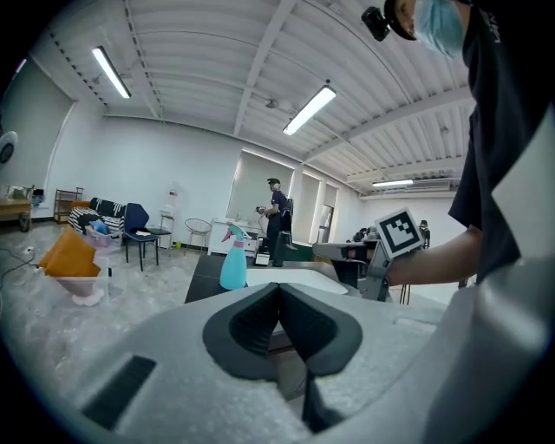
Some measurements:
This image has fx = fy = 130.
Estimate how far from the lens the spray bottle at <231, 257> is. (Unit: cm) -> Roughly 39.9 centimetres from the viewpoint.
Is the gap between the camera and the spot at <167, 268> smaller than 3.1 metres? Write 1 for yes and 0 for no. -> 1
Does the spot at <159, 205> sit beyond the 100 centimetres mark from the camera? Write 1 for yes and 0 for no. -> 1
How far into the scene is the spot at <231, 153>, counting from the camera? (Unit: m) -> Approximately 2.891 metres.
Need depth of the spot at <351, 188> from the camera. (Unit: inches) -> 185.0 inches.
